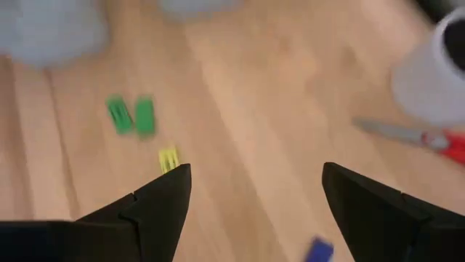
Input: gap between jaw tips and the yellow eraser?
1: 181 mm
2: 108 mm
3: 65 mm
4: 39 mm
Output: 1
